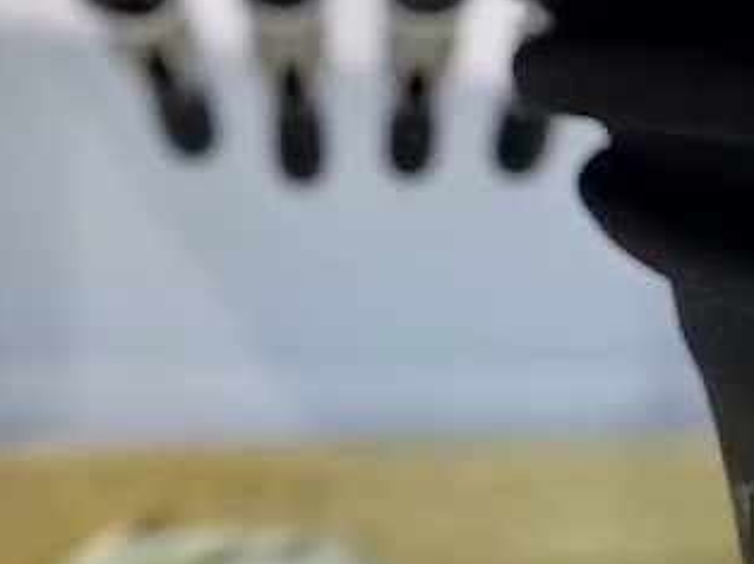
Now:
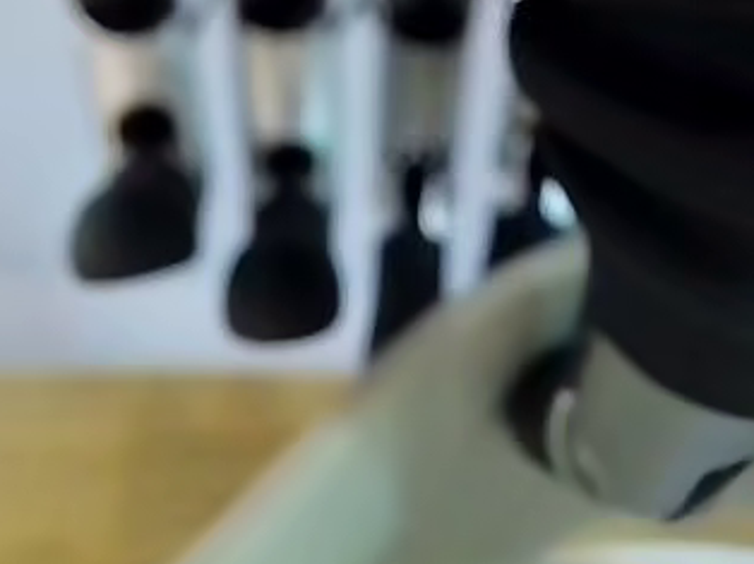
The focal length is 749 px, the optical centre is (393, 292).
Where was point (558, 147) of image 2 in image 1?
on the gripper
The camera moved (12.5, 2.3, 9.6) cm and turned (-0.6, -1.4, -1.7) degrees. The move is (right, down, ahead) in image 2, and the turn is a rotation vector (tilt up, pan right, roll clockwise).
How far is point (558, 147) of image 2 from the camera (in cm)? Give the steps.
Same point in image 1: it moves with the camera, so can't triangulate
Depth by eye ≈ 8.4 cm
